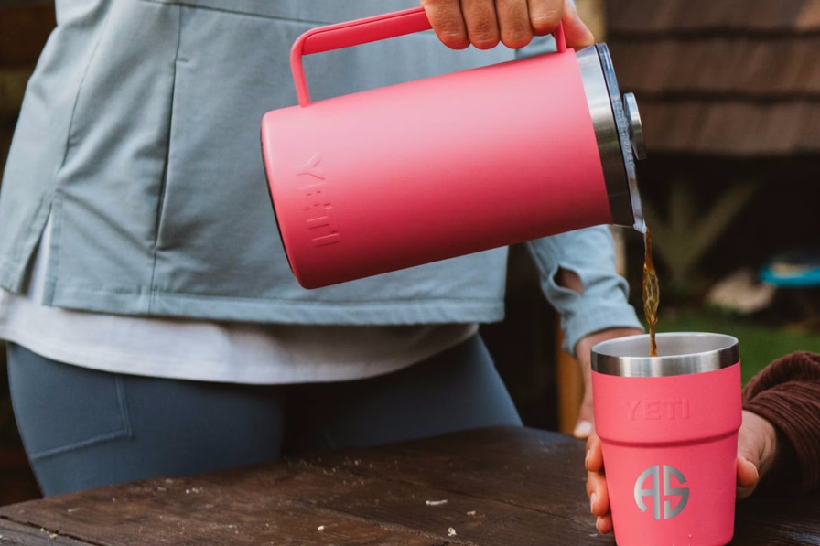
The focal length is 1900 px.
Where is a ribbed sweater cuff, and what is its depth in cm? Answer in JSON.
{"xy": [818, 431], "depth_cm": 126.3}
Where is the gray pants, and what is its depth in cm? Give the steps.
Position in the image: (231, 415)
Edge pixels: (20, 429), (512, 402)
Size in the image = sqrt((512 - 20)^2 + (429 - 402)^2) = 493 px
True size: about 35.6 cm
Depth = focal length * true size / size in the image = 1900 * 35.6 / 493 = 137.2 cm
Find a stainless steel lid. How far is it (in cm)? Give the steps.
Position in the image: (614, 133)
Edge pixels: (595, 45), (639, 230)
Size in the image = sqrt((639 - 595)^2 + (230 - 45)^2) = 190 px
True size: about 11.0 cm
Depth = focal length * true size / size in the image = 1900 * 11.0 / 190 = 110.0 cm
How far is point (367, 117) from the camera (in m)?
1.103
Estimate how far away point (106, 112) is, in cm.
133.7
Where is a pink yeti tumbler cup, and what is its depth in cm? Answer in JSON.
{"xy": [669, 438], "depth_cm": 111.2}
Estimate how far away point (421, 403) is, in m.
1.467
